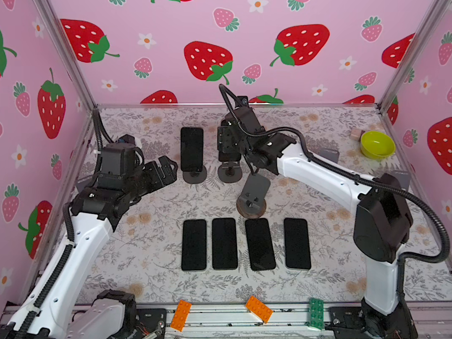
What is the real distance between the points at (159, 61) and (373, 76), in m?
0.81
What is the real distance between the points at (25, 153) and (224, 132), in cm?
56.1
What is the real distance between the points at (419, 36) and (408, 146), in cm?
38.5
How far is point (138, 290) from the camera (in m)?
0.81
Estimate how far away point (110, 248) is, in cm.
88.0
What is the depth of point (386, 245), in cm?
49.5
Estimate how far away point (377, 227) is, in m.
0.48
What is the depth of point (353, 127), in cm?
116.2
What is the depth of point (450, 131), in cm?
91.0
